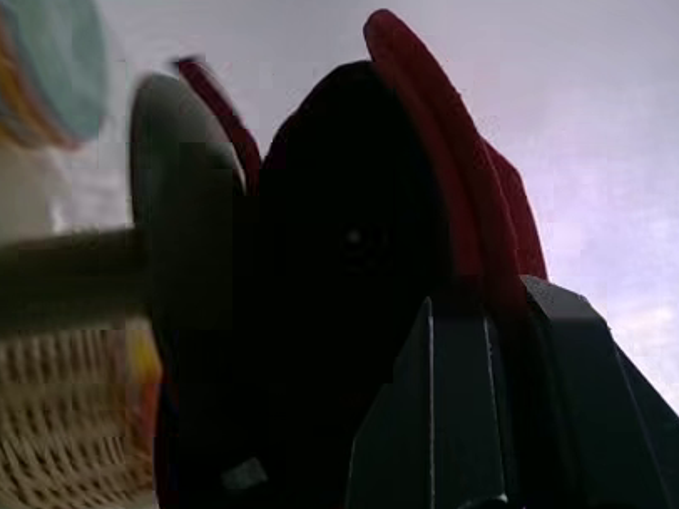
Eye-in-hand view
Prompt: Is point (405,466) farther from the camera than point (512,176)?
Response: No.

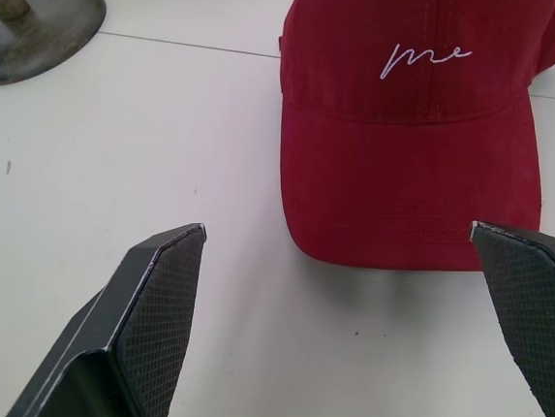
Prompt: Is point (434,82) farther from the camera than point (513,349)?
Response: Yes.

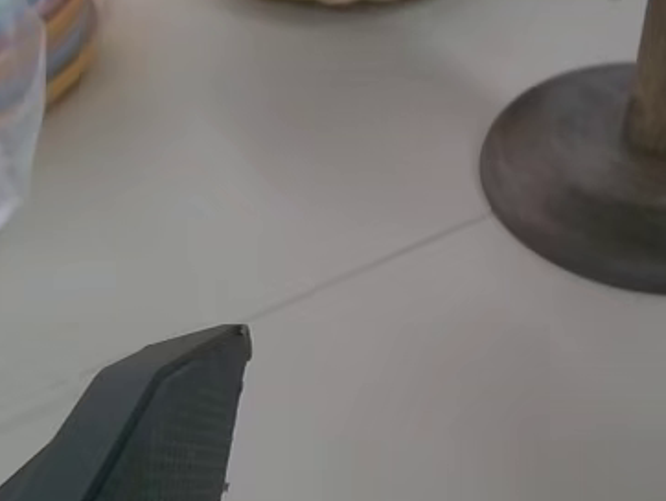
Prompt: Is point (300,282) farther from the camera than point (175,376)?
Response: Yes.

